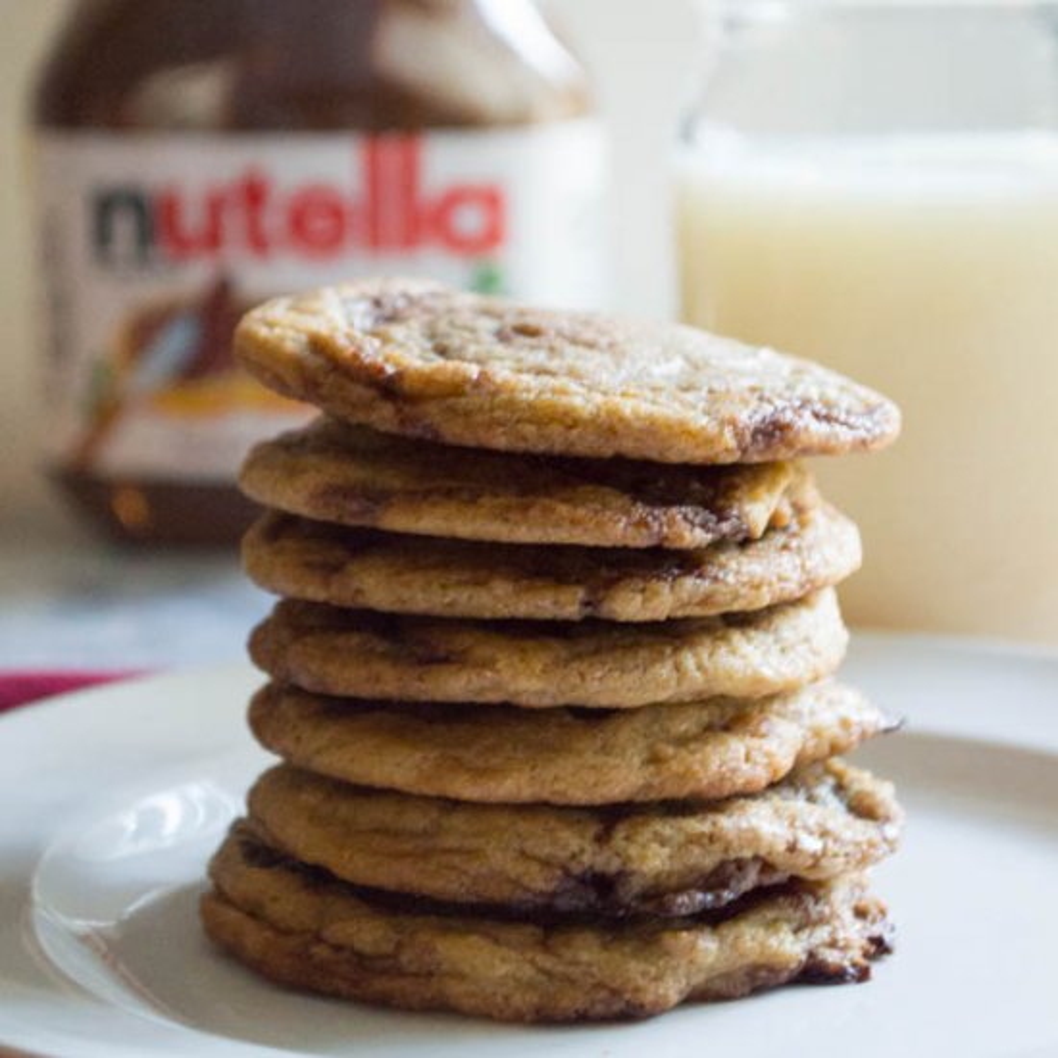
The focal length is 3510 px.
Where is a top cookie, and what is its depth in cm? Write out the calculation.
Position in the image: (553, 377)
Opposite edges: (235, 337), (899, 424)
Apparent size = sqrt((899 - 235)**2 + (424 - 337)**2) = 670 px
Real size ~ 6.9 cm
Depth = focal length * real size / apparent size = 3510 * 6.9 / 670 = 36.1 cm
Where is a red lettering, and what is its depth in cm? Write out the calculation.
Position in the image: (333, 210)
Opposite edges: (156, 222), (506, 202)
Apparent size = sqrt((506 - 156)**2 + (222 - 202)**2) = 351 px
Real size ~ 6.0 cm
Depth = focal length * real size / apparent size = 3510 * 6.0 / 351 = 60.0 cm
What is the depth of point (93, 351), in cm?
60.9
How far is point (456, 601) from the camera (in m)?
0.355
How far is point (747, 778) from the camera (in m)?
0.360
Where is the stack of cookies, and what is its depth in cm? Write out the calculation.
Position in the image: (549, 662)
Opposite edges: (485, 299), (612, 1014)
Apparent size = sqrt((612 - 485)**2 + (1014 - 299)**2) = 726 px
Real size ~ 7.5 cm
Depth = focal length * real size / apparent size = 3510 * 7.5 / 726 = 36.3 cm
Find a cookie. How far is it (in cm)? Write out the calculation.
Position in the image: (526, 955)
Opposite edges: (208, 932), (878, 955)
Apparent size = sqrt((878 - 208)**2 + (955 - 932)**2) = 670 px
Real size ~ 6.9 cm
Depth = focal length * real size / apparent size = 3510 * 6.9 / 670 = 36.1 cm
